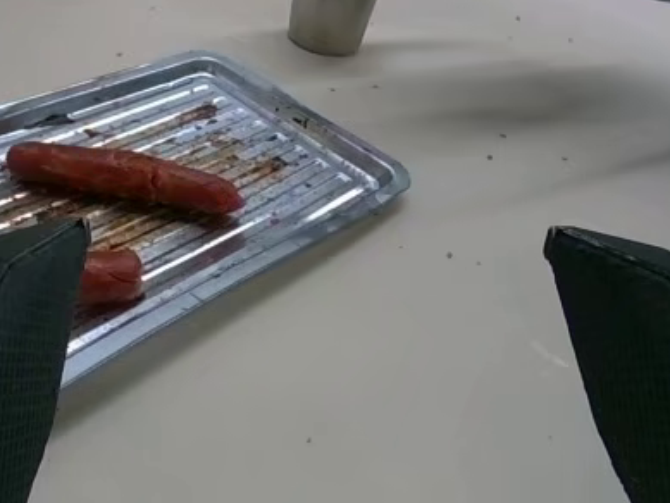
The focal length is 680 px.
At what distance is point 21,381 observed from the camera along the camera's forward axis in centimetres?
7.5

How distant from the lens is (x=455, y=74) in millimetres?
435

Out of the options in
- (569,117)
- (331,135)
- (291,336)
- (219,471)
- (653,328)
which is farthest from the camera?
(569,117)

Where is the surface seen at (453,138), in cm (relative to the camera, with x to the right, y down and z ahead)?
(6.2, -6.0, 36.6)

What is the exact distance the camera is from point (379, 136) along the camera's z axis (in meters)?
0.35

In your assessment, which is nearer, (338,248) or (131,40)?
(338,248)

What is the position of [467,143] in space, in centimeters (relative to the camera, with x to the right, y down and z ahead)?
(6.9, -5.7, 36.4)

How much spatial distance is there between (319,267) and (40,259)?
0.580ft

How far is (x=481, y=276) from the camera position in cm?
27.5

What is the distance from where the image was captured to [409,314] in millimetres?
248

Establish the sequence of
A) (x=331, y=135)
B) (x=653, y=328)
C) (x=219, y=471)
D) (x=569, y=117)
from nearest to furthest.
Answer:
(x=653, y=328)
(x=219, y=471)
(x=331, y=135)
(x=569, y=117)

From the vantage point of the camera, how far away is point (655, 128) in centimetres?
44.2

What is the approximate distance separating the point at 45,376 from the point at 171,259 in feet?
0.51

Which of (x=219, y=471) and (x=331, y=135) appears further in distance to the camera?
(x=331, y=135)

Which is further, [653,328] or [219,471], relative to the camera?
[219,471]

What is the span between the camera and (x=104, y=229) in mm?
241

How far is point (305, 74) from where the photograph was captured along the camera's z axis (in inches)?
15.18

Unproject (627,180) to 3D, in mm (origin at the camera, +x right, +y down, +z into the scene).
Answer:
(155, -38, 374)

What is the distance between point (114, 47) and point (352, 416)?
0.25 metres

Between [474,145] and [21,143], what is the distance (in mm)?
228

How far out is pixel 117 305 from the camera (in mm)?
213

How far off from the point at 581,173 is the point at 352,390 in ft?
0.71

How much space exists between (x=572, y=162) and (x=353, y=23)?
150 millimetres
